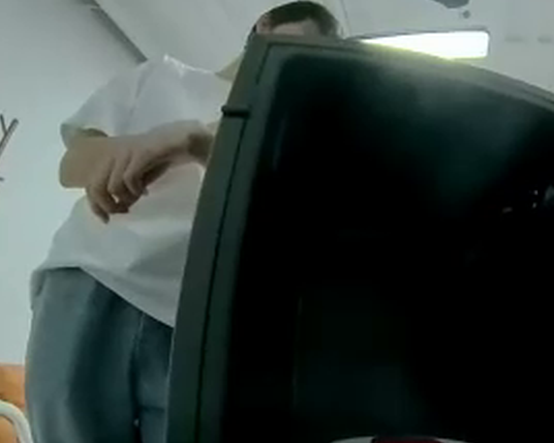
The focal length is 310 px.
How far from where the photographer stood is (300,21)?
0.661 m

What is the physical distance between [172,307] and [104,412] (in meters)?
0.164

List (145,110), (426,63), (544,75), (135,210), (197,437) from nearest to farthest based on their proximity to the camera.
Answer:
(197,437) → (426,63) → (135,210) → (145,110) → (544,75)

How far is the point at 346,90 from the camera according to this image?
0.277m

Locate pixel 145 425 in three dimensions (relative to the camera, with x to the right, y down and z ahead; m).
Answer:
(-0.194, 0.258, 0.371)

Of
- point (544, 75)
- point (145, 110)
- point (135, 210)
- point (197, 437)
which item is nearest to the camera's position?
point (197, 437)

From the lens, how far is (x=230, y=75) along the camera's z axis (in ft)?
2.333

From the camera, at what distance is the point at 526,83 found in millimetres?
251

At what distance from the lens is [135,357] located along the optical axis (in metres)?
0.394

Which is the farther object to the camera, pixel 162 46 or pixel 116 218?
pixel 162 46

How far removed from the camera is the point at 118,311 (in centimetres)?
40.8

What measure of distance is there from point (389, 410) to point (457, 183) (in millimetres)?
312

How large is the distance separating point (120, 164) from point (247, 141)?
0.708 ft

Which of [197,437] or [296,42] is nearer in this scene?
[197,437]

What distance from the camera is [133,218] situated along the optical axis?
46.1cm

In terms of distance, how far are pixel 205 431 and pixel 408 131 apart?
0.971ft

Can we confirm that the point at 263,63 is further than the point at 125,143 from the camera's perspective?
No

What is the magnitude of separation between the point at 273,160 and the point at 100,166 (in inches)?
9.36

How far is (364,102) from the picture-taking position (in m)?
0.281

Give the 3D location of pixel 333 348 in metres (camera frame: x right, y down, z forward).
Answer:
(0.074, 0.175, 0.408)

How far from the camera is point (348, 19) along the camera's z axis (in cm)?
199.9

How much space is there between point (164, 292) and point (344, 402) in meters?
0.286

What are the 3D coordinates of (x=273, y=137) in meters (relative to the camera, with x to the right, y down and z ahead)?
(-0.004, -0.064, 0.251)
